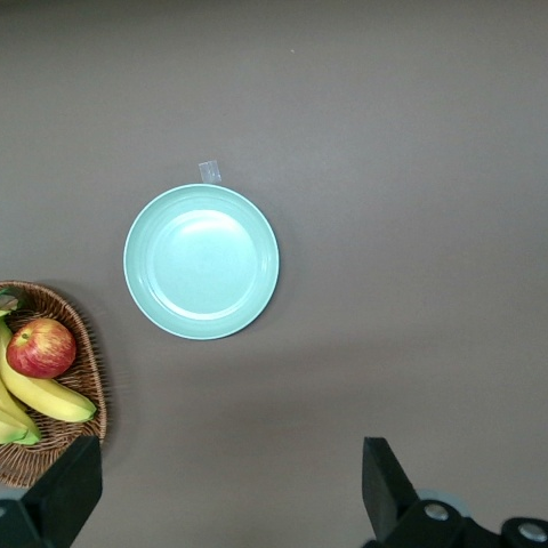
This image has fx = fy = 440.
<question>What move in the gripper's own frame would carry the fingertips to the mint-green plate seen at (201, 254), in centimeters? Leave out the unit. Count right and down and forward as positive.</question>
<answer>[-7, -6, 42]</answer>
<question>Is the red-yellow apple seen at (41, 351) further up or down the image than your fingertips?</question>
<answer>Up.</answer>
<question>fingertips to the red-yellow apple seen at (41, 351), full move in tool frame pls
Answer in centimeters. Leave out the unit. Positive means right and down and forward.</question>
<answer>[-25, 6, 36]</answer>
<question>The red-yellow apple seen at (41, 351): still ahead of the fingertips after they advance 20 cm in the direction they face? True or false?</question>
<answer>True.</answer>
